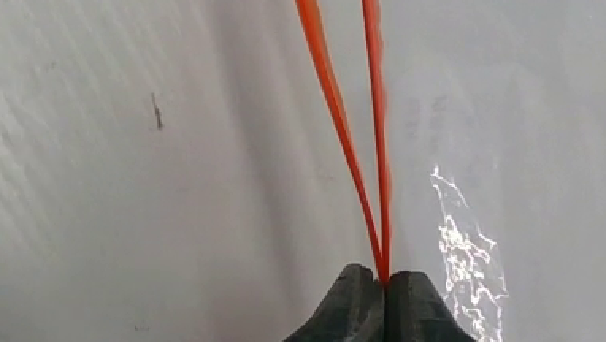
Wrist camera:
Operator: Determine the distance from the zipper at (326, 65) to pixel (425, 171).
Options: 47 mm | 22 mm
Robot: 47 mm
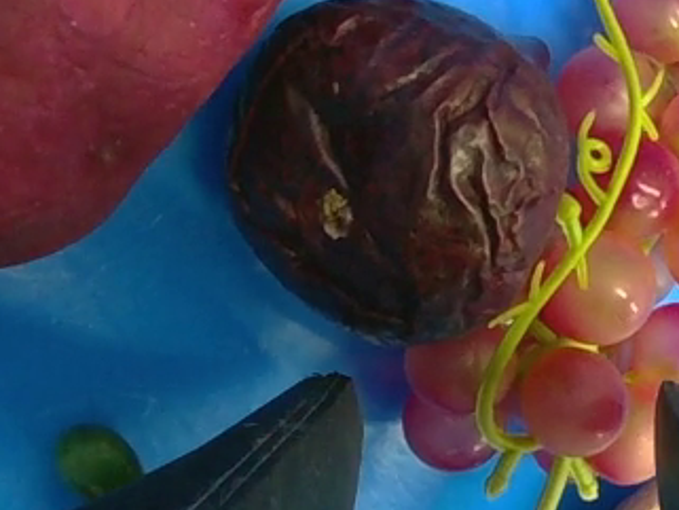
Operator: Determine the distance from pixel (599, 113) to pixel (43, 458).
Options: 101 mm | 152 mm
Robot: 101 mm
